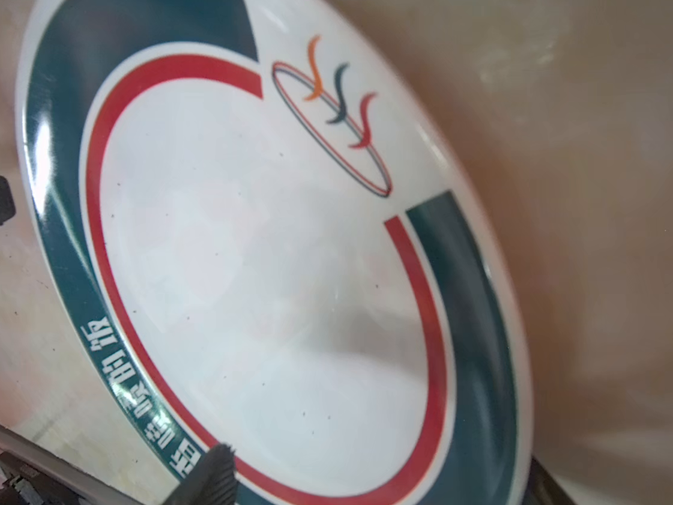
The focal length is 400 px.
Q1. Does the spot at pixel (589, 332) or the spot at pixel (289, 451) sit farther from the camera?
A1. The spot at pixel (289, 451)

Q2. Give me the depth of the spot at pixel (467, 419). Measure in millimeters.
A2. 83 mm

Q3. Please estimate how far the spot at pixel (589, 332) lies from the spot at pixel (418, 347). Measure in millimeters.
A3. 34 mm

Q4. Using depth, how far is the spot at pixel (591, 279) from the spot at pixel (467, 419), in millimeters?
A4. 36 mm

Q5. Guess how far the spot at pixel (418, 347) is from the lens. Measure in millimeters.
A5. 88 mm

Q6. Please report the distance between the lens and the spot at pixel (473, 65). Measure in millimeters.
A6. 69 mm

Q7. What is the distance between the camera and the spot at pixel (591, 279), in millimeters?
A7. 72 mm

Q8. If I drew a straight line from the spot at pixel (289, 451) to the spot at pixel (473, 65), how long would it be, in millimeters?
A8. 118 mm

